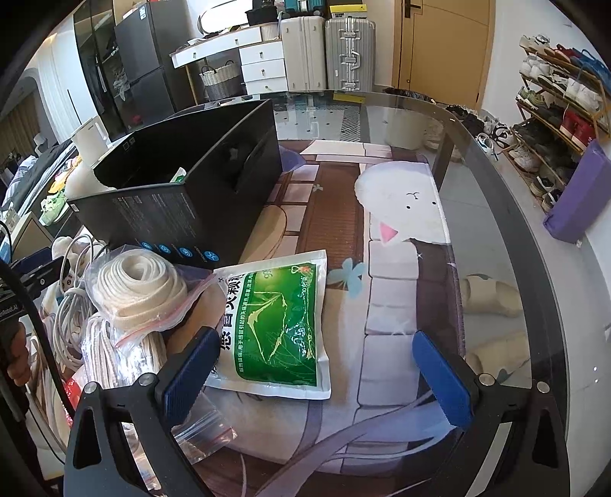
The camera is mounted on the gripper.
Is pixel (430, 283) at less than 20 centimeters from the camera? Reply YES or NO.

YES.

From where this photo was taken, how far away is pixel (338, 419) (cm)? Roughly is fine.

10

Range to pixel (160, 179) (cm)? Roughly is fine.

21

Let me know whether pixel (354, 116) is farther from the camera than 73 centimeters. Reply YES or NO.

NO.

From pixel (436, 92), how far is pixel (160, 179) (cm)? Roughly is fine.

242

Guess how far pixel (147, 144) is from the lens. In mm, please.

187

